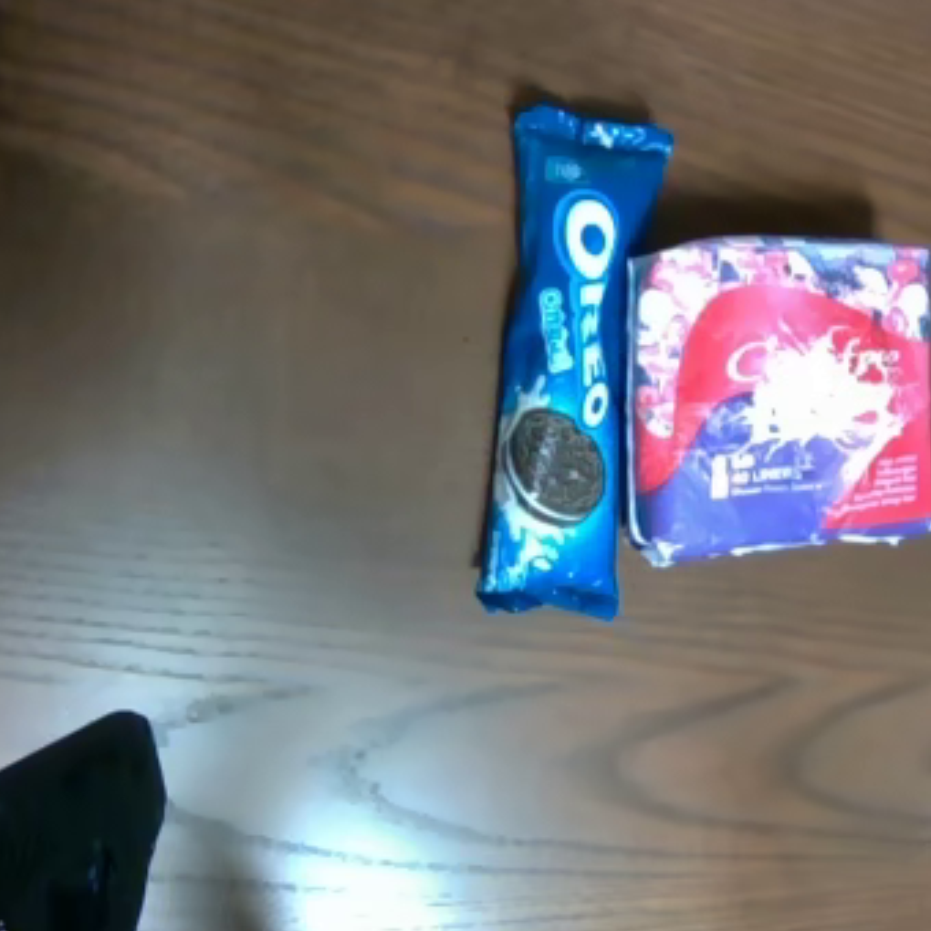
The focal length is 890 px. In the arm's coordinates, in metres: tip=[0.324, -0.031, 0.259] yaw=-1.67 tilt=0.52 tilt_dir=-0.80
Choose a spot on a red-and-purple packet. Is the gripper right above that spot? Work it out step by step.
Red-and-purple packet: pixel (779, 324)
Where the gripper would land: (336, 493)
Gap right in the image ≈ 0.157 m
Gap up in the image ≈ 0.067 m
Image right, in the arm's axes = (cos(yaw), sin(yaw)) = (cos(-1.67), sin(-1.67)) = (-0.099, -0.995)
Image up, in the arm's axes = (-sin(yaw), cos(yaw)) = (0.995, -0.099)
Move = gap right · image right + gap up · image up = 0.157 · (-0.099, -0.995) + 0.067 · (0.995, -0.099) = (0.051, -0.163) m
New position = tip + move = (0.324, -0.031) + (0.051, -0.163) = (0.375, -0.194) m
Length of the move = √(0.051² + (-0.163)²) = 0.171 m
Lined up (within 0.02 m)? 0.171 ≥ 0.02, so no
